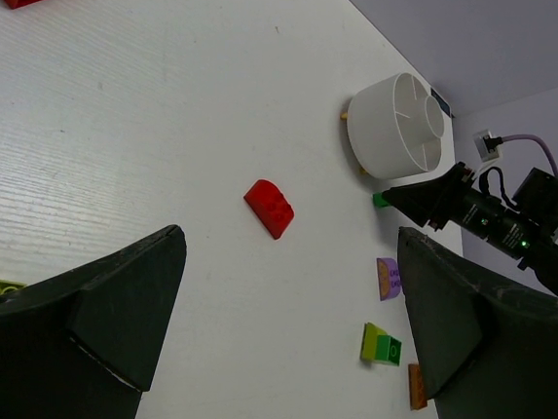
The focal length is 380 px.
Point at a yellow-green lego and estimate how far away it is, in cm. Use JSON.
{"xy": [372, 331], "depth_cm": 51.9}
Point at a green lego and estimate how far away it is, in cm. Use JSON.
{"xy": [390, 348], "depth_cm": 49.6}
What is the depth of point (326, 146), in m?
0.537
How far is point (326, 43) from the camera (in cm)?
58.3
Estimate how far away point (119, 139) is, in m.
0.321
